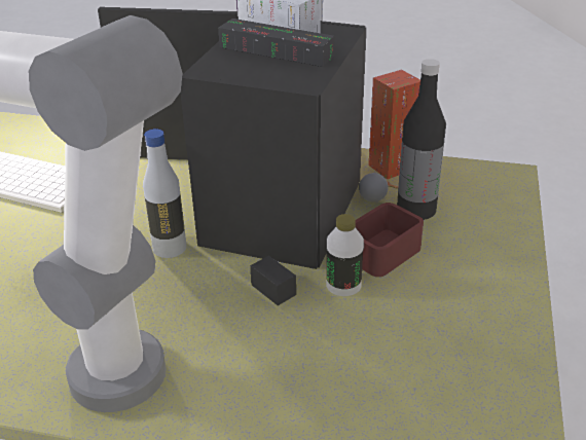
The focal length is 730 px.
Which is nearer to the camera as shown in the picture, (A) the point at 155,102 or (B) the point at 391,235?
(A) the point at 155,102

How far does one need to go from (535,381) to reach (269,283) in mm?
424

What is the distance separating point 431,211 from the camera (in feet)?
4.471

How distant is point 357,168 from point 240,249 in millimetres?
303

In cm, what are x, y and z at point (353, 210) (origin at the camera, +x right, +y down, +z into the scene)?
(11.5, -1.9, 139.6)

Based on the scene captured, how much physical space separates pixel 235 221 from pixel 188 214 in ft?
0.576

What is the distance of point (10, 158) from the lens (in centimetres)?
153.8

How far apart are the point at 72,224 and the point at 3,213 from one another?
24.81 inches

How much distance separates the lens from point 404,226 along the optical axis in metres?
1.303

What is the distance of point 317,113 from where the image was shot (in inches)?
42.51

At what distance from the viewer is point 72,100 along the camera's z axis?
70.4 cm

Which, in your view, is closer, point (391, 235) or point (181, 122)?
point (391, 235)

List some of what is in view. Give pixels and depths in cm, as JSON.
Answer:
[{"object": "bottle", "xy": [423, 147], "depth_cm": 127.5}, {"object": "block", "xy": [272, 280], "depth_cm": 116.5}, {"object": "box", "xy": [280, 6], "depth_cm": 119.5}, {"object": "bin", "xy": [386, 230], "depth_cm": 133.5}]

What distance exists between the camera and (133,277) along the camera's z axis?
3.069 ft

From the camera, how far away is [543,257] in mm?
1269

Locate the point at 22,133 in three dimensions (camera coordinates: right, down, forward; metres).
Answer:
(-0.614, -0.197, 1.665)

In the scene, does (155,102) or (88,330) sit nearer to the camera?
(155,102)

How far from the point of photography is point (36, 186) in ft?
4.754
